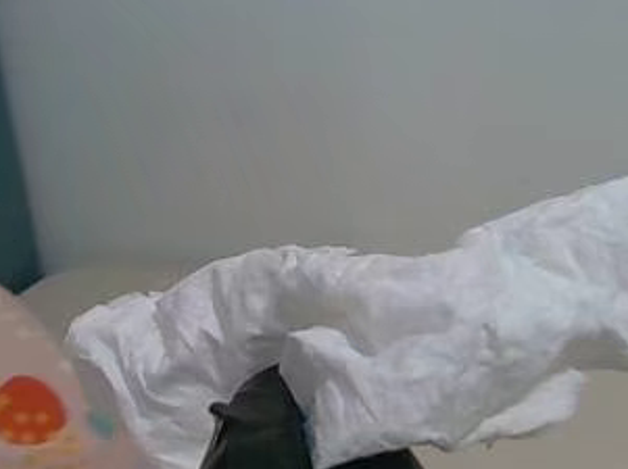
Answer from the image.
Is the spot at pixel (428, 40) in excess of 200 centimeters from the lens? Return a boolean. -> false
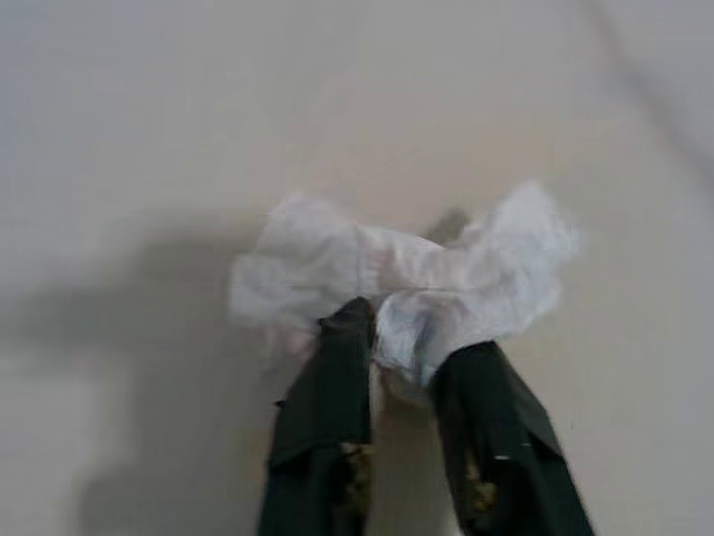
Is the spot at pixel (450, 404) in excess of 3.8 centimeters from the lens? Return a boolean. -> true
